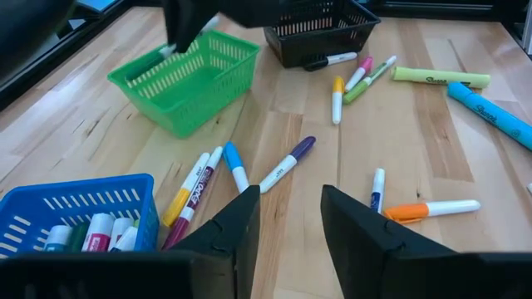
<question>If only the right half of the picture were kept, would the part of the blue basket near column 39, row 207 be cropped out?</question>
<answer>Yes</answer>
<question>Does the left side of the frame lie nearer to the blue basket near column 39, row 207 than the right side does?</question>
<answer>Yes</answer>
